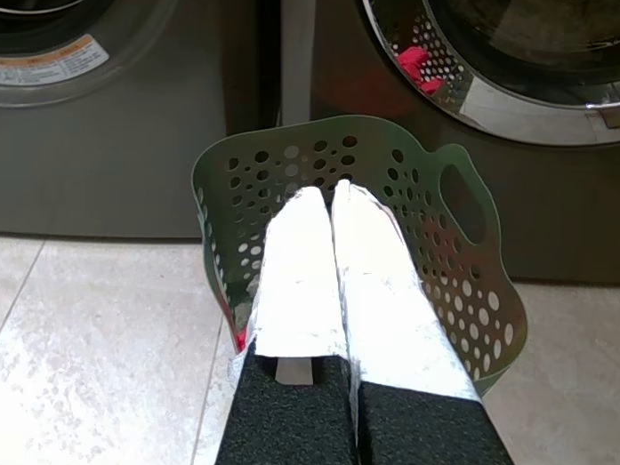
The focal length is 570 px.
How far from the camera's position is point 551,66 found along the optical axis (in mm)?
658

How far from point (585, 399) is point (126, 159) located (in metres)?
0.719

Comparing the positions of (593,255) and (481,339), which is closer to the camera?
(481,339)

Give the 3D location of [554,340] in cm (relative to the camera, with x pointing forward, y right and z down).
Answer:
(87.8, 35.8, 15.9)

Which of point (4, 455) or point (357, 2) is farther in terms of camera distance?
point (4, 455)

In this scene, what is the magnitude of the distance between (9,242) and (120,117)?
34.9 centimetres

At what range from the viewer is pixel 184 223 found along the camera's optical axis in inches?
36.12

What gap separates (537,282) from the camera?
3.106ft

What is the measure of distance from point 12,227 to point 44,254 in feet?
0.225

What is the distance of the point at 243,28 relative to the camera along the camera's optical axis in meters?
0.692

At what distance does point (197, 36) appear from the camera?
68.2 centimetres

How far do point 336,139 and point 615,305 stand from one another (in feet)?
1.750

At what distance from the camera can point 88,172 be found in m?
0.835

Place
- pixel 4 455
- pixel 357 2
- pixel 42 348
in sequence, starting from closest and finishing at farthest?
pixel 357 2 → pixel 4 455 → pixel 42 348

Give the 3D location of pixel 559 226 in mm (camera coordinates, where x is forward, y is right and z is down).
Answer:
(841, 349, -10)

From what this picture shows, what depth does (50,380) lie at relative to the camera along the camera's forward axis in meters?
0.789

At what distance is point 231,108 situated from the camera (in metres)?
0.765

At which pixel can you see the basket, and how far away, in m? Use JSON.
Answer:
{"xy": [475, 278], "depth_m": 0.622}
